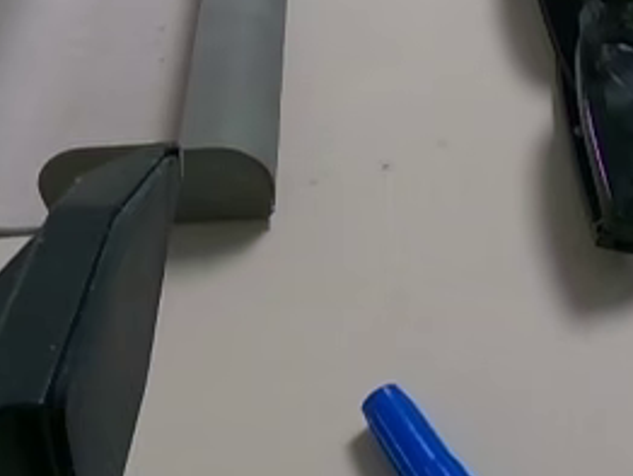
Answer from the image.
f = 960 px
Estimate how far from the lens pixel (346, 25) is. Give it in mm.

Approximately 300 millimeters.

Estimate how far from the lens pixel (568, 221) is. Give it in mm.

Approximately 243 millimeters.

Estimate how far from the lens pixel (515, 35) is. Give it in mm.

Approximately 290 millimeters.

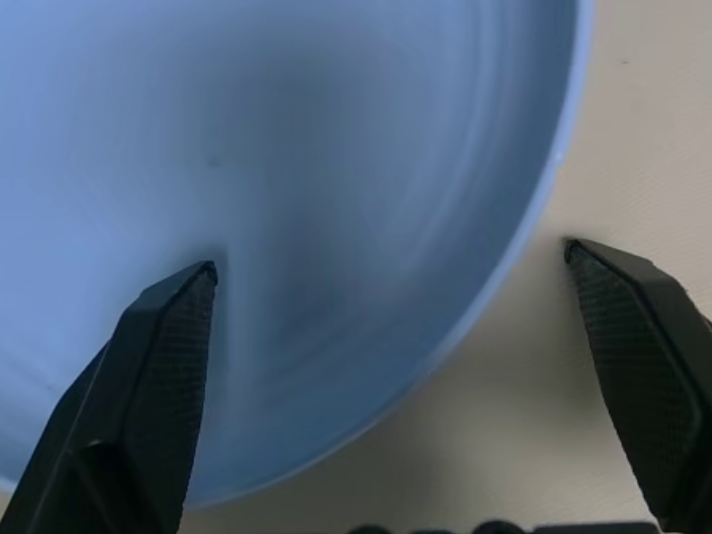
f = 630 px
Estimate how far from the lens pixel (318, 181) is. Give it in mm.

Approximately 138 millimeters.

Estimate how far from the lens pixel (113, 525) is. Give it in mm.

Approximately 88 millimeters.

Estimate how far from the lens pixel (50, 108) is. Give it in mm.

Approximately 154 millimeters.

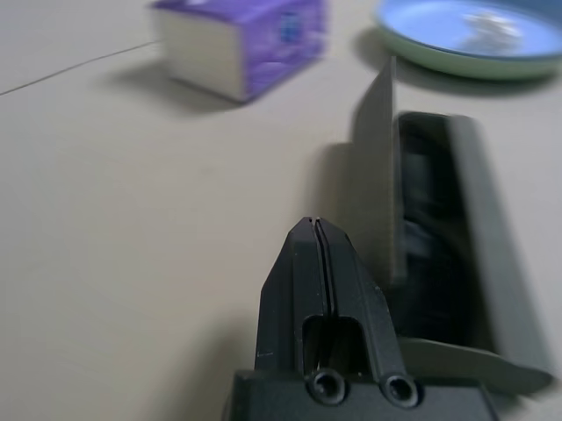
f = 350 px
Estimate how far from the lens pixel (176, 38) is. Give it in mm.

Approximately 269 millimeters.

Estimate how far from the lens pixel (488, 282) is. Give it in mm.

Approximately 133 millimeters.

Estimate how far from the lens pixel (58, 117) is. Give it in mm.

Approximately 268 millimeters.

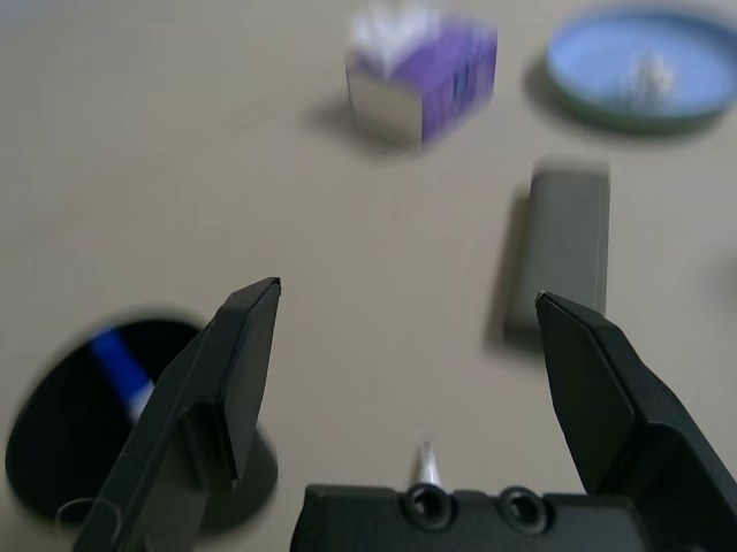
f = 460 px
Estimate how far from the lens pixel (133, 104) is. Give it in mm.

Approximately 522 millimeters.

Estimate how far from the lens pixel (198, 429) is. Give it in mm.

Approximately 75 millimeters.

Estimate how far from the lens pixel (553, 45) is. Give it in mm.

Approximately 466 millimeters.

